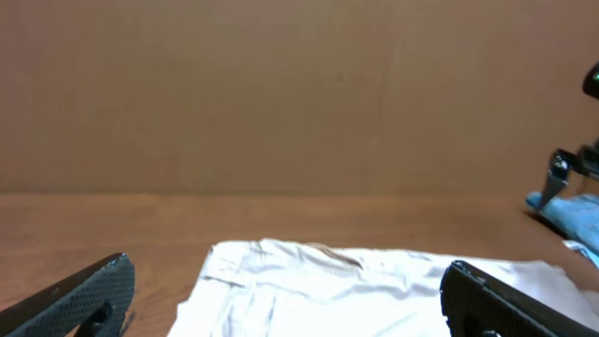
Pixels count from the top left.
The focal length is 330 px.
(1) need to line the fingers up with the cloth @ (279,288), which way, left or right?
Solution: Left
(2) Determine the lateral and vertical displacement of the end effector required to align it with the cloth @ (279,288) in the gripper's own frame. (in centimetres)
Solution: Left 1.5 cm; down 25.7 cm
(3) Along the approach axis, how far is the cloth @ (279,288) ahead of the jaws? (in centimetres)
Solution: 22.6 cm
